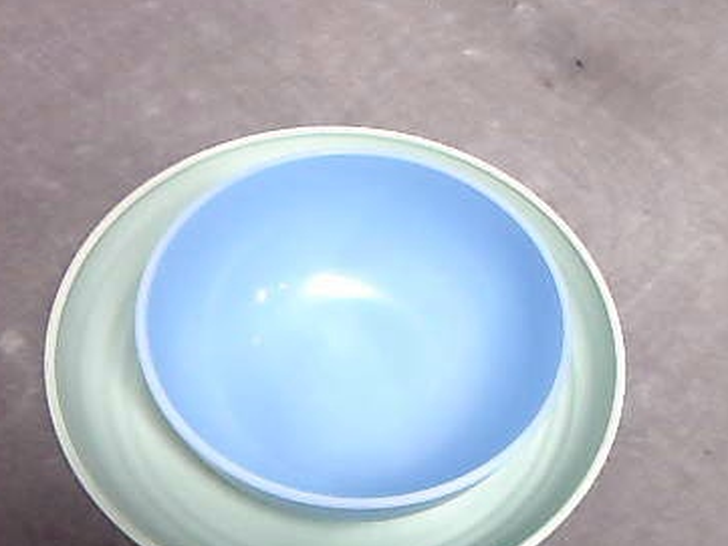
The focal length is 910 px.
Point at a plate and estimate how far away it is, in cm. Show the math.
Position in the image: (158, 490)
Opposite edges: (45, 369), (624, 369)
Size in pixels = 624 - 45 = 579 px
Physical size ≈ 17.2 cm
Distance from the camera = focal length * physical size / size in pixels = 910 * 17.2 / 579 = 27.0 cm
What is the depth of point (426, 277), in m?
0.336
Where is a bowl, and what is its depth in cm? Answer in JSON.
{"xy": [351, 323], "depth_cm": 34.0}
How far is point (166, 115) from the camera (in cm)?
39.9
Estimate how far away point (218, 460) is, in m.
0.258
